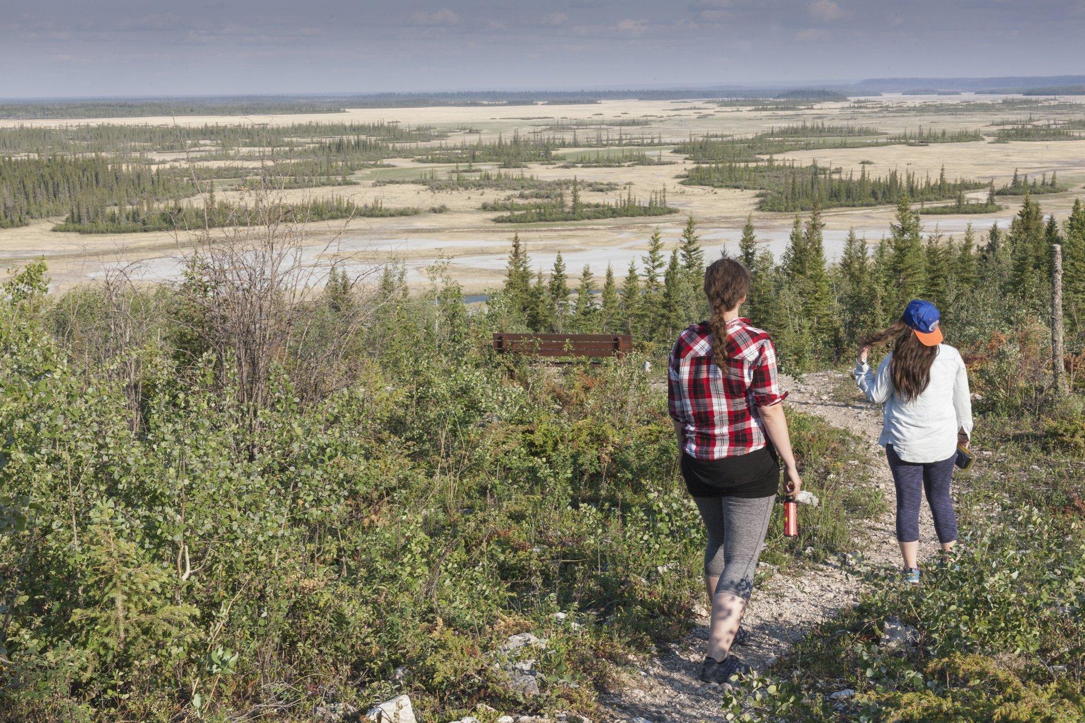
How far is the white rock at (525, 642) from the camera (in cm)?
497.3
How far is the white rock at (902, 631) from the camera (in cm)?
487.9
